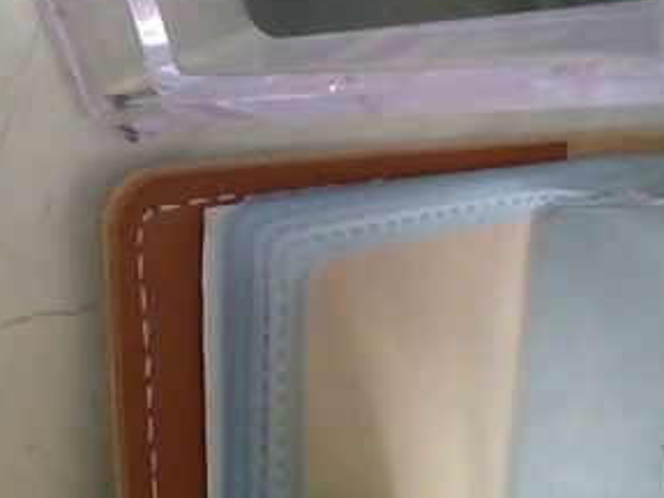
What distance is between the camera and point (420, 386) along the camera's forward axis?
0.092m

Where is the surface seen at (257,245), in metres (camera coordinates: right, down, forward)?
(-0.007, 0.000, 0.078)

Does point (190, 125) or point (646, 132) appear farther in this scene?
point (646, 132)

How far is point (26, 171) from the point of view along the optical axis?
76mm

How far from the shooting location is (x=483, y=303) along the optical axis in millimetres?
96

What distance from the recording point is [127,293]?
0.076m

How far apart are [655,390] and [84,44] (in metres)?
0.071

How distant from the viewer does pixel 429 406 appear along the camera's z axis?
3.68 inches

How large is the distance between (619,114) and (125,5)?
0.063 meters

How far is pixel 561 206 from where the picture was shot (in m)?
0.097

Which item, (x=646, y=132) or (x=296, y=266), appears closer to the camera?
(x=296, y=266)

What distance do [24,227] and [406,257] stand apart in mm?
36

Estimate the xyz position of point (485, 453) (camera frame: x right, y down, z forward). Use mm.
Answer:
(16, 22, 100)

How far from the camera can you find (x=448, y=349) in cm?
9.4

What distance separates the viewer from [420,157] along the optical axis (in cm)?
9.1

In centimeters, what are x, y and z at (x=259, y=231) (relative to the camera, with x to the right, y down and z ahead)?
(-0.6, -0.1, 7.8)

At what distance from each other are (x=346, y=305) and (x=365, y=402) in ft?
0.034

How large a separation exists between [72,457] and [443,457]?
0.038 m

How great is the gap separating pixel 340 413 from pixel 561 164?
0.037 meters

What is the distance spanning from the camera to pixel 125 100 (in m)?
0.079

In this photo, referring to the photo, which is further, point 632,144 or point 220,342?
point 632,144
